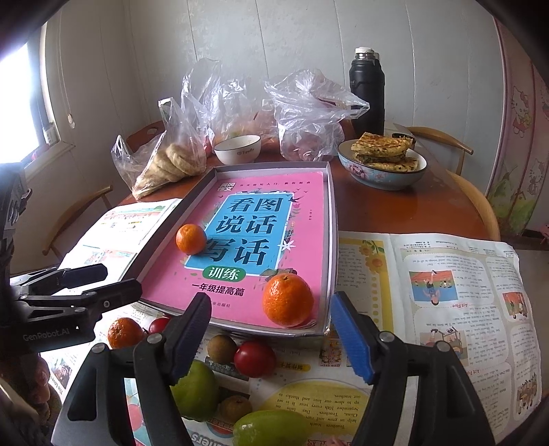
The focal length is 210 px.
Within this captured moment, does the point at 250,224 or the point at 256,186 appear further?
the point at 256,186

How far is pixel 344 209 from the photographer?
0.30m

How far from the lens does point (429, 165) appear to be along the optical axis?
40.7 centimetres

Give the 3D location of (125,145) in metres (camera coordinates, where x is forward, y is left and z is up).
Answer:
(0.398, 0.373, 0.237)

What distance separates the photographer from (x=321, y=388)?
13.3 cm

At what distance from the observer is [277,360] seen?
0.517 ft

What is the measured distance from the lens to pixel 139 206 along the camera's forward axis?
0.42m

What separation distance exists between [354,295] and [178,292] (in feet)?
0.62

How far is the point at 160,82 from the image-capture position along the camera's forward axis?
0.91 meters

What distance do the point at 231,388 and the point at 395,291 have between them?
182 millimetres

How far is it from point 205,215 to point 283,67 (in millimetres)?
987

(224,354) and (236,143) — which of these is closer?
(224,354)

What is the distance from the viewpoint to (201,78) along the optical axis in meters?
0.40

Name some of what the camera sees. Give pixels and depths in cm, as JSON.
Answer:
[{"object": "black flask", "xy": [366, 89], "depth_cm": 40.6}, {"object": "green fruit", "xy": [193, 390], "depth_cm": 11.2}, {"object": "red fruit", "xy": [254, 359], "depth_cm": 13.7}, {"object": "brown fruit", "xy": [221, 348], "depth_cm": 14.8}]

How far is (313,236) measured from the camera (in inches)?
9.88

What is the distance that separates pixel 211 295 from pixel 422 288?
22.7 centimetres

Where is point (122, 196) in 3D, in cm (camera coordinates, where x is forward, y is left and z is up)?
(99.5, 88.6, 25.3)

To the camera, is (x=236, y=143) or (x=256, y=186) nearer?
(x=256, y=186)
